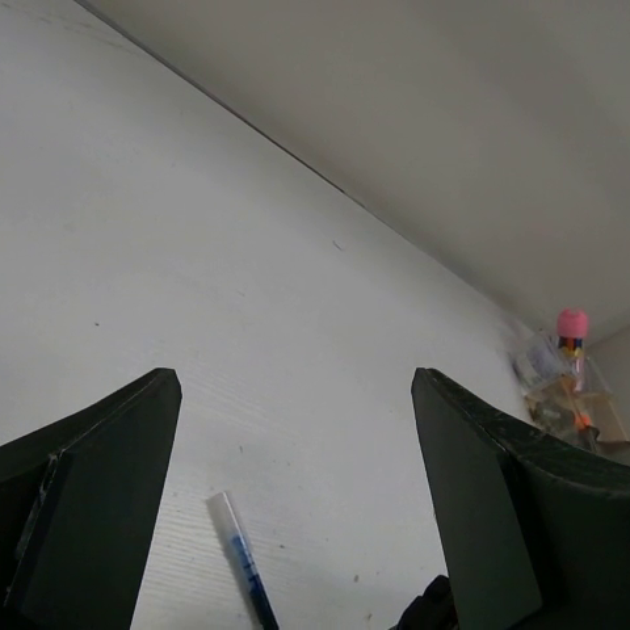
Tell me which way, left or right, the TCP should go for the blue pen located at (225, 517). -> left
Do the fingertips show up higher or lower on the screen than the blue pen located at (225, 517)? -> higher
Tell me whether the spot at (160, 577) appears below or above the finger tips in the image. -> below
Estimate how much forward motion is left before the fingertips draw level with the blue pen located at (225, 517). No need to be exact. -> 3 cm
